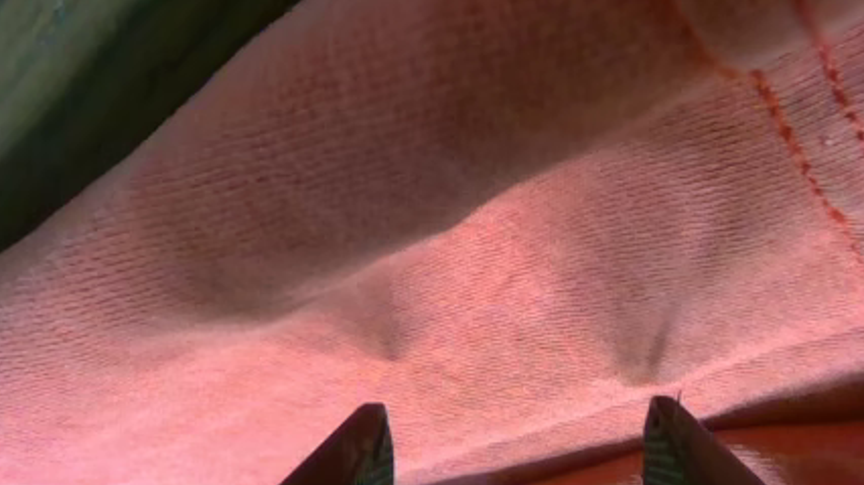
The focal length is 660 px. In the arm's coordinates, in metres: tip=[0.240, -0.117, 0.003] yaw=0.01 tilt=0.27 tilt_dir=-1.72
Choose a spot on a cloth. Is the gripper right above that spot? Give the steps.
Cloth: pixel (485, 266)
Going straight down, the gripper lands at: (515, 386)
Error right in the picture ≈ -0.005 m
Error up in the picture ≈ 0.023 m
Picture right, in the arm's axes = (cos(yaw), sin(yaw)) = (cos(0.01), sin(0.01)) = (1.000, 0.010)
Picture up, in the arm's axes = (-sin(yaw), cos(yaw)) = (-0.010, 1.000)
Move = error right * picture right + error up * picture up = -0.005 * (1.000, 0.010) + 0.023 * (-0.010, 1.000) = (-0.005, 0.023) m
Goal = tip + move = (0.240, -0.117) + (-0.005, 0.023) = (0.235, -0.094) m
Length of the move = sqrt((-0.005)^2 + 0.023^2) = 0.024 m
Lined up (within 0.02 m)? 0.024 >= 0.02, so no
